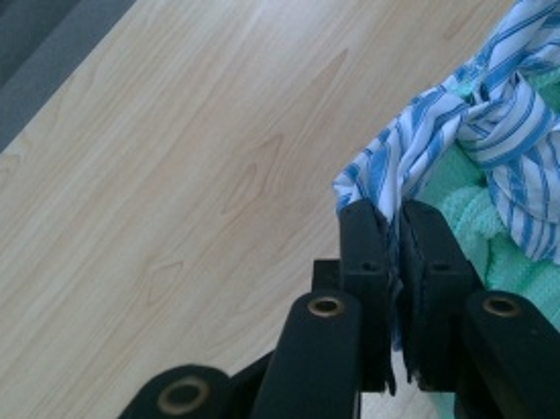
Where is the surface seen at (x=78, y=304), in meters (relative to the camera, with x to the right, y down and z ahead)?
(-0.123, 0.059, 0.290)

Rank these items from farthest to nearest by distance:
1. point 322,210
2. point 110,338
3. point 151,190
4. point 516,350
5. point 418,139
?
point 151,190, point 110,338, point 322,210, point 418,139, point 516,350

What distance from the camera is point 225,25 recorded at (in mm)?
329

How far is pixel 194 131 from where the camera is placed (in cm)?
30.5

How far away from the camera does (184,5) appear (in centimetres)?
35.0

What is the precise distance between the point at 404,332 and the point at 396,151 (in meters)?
0.038

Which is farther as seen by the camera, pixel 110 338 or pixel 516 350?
pixel 110 338

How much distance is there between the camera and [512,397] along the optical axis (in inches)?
1.98

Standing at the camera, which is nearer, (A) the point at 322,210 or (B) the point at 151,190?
(A) the point at 322,210

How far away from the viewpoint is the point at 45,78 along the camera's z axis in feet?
4.059

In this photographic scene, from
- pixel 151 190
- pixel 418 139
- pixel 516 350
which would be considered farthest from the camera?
pixel 151 190

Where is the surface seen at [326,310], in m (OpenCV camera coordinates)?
(0.008, 0.017, 0.072)

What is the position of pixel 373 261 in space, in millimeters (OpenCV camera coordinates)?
(17, 9, 78)

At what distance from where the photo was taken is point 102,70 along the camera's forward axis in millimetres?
354

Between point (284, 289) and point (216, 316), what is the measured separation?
42 millimetres

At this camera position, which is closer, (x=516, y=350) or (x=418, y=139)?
(x=516, y=350)

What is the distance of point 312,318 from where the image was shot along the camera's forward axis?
0.224 feet

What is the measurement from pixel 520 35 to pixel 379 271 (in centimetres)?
6.2

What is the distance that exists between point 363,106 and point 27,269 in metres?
0.243

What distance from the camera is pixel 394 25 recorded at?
0.279 metres

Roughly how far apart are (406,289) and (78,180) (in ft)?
0.957

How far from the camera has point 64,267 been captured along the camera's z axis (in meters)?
0.303

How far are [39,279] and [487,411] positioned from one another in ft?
1.005
